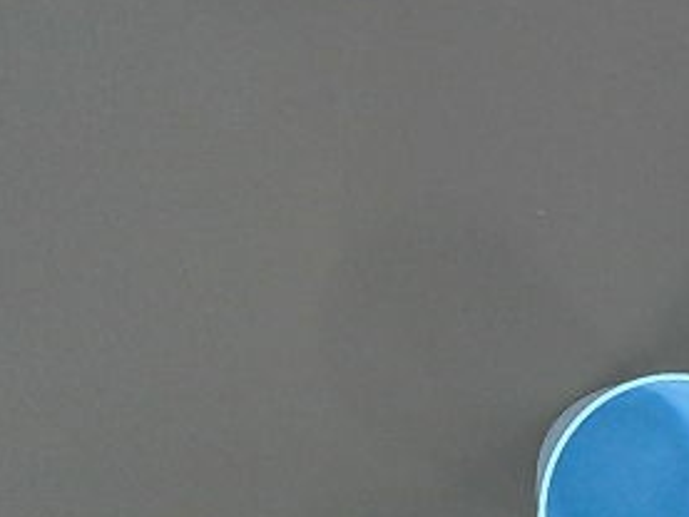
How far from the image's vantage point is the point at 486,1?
0.398 meters

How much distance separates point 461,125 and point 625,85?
6.0 cm

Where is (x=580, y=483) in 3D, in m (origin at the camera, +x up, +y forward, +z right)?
(-0.076, 0.389, 0.080)

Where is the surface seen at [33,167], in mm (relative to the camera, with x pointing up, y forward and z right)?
(31, 402, -103)

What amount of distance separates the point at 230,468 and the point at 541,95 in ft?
0.536

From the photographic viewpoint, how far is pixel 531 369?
1.286 ft

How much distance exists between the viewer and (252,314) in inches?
15.62

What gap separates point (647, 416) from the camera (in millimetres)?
388

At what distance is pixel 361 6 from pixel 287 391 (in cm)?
13.4

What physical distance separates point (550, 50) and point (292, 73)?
0.296 feet

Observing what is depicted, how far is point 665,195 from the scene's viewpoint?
0.392 meters

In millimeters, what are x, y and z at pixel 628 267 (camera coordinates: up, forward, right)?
(-3, 392, 97)

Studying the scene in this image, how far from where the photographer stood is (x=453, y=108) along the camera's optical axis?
39.7cm

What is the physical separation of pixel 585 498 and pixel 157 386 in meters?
0.147

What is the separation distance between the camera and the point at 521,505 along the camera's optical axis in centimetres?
39.0

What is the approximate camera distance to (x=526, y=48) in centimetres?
39.7

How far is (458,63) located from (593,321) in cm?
10.1

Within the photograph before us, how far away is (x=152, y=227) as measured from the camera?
15.72 inches
